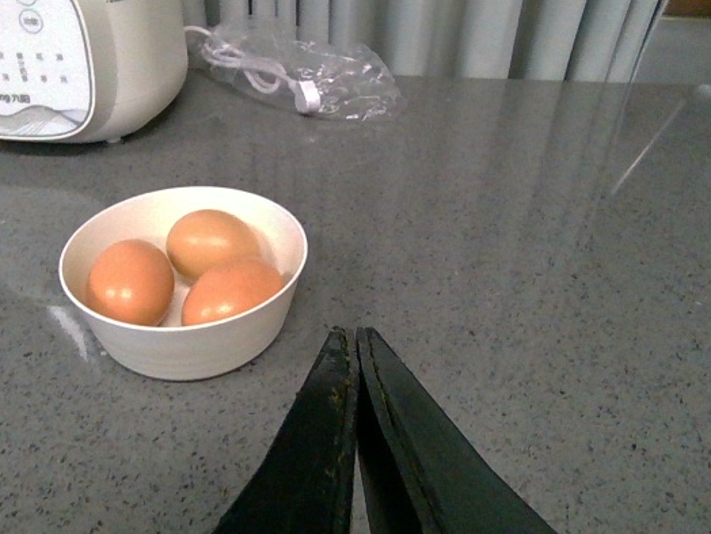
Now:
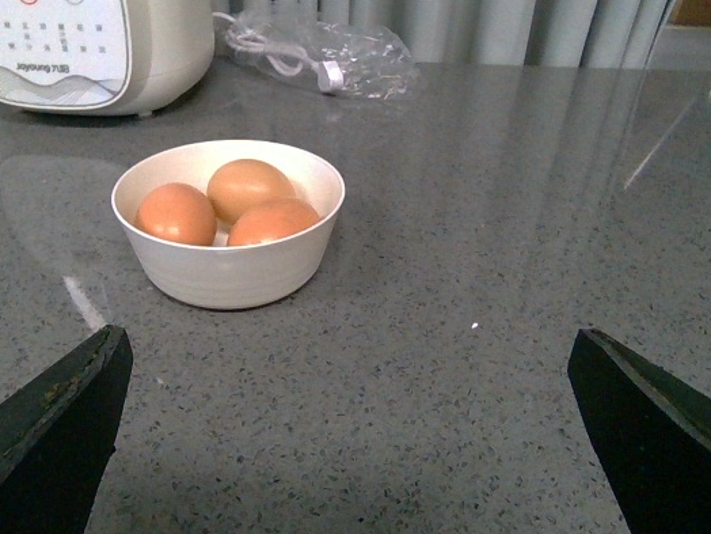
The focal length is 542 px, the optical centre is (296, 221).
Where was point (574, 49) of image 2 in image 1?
[560, 60]
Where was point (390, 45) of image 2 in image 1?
[368, 65]
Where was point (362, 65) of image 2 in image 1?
[340, 86]
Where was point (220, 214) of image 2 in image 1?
[180, 268]
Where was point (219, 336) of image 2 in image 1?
[172, 412]
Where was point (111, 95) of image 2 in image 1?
[75, 125]
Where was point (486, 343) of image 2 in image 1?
[452, 417]
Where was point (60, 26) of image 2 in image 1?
[18, 55]
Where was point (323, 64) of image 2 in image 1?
[300, 84]
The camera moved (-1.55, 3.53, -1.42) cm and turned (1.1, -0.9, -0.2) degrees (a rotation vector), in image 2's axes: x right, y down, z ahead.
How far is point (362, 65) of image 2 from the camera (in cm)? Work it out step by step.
Same point in image 1: (340, 86)
Lens distortion: small
Corrected for the turn = (340, 86) rotated by (-1.1, 0.9, 0.2) degrees = (349, 97)
Disparity in y = 97 - 65 = 32 px
Pixels from centre = 97 - 221 = -124 px
Depth = (focal length · move down - pixels from centre · move ahead) / disparity = (542 · 3.53 - (-124) · (-1.42)) / 32 = (1913.26 - 176.08) / 32 = 1737.18 / 32 = 54.3 cm
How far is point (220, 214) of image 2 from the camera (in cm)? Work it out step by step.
Same point in image 1: (180, 268)
Lens distortion: small
Corrected for the turn = (180, 268) rotated by (-1.1, 0.9, 0.2) degrees = (188, 278)
Disparity in y = 278 - 214 = 64 px
Pixels from centre = 278 - 221 = 57 px
Depth = (focal length · move down - pixels from centre · move ahead) / disparity = (542 · 3.53 - 57 · (-1.42)) / 64 = (1913.26 - (-80.94)) / 64 = 1994.2 / 64 = 31.2 cm
